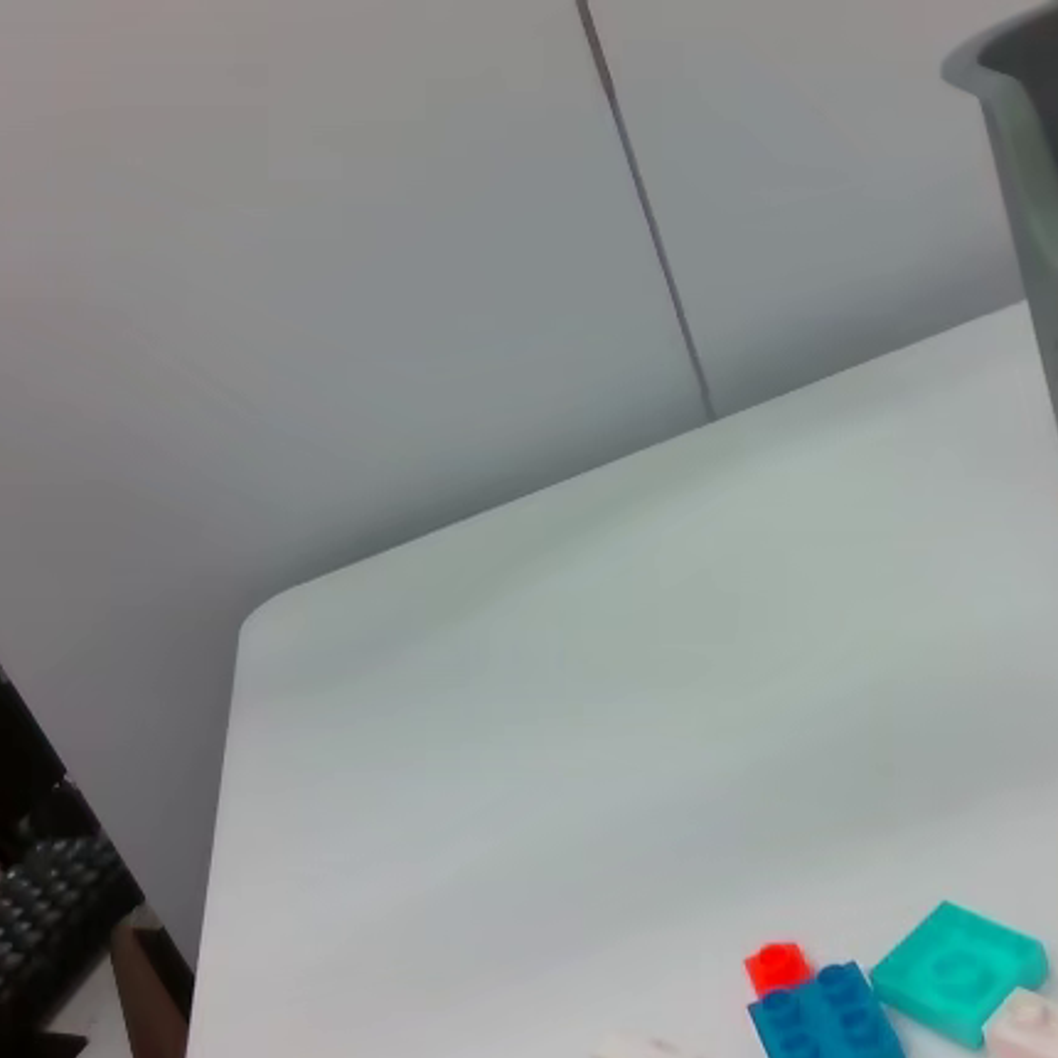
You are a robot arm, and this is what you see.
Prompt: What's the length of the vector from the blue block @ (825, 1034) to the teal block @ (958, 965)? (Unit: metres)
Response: 0.038

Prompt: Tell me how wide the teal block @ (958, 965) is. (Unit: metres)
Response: 0.033

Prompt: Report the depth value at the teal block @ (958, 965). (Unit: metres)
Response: 0.382

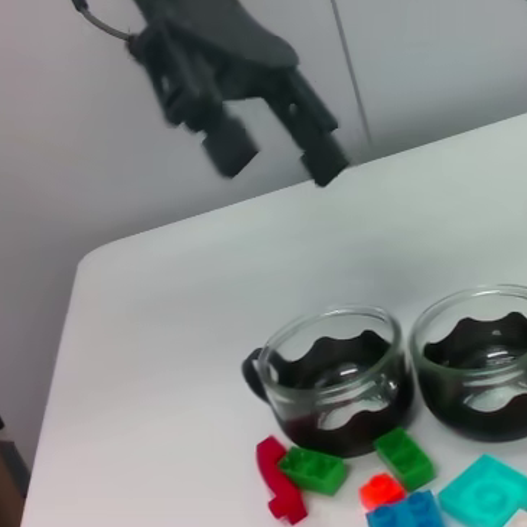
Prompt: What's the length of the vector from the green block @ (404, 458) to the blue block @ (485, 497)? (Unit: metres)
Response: 0.047

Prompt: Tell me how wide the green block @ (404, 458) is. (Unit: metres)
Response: 0.016

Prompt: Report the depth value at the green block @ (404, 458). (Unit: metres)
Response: 0.416

